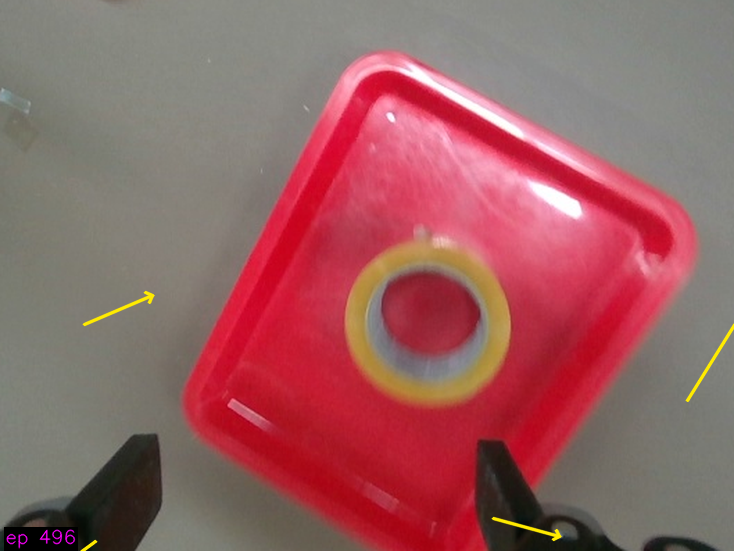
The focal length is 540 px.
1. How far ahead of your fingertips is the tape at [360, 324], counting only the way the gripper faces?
22.3cm
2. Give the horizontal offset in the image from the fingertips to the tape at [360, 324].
1.4cm right
